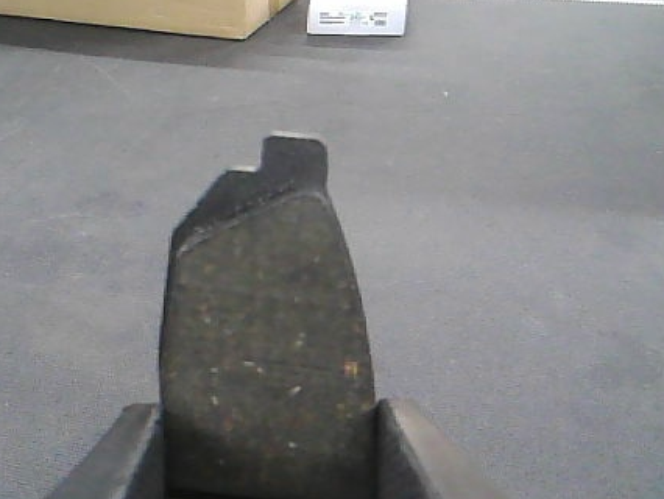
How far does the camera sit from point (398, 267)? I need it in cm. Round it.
62
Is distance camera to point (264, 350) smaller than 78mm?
no
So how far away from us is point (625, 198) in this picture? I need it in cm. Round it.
72
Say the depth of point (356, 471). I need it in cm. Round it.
12
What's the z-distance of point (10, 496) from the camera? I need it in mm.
415
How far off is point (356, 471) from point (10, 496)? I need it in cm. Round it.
36
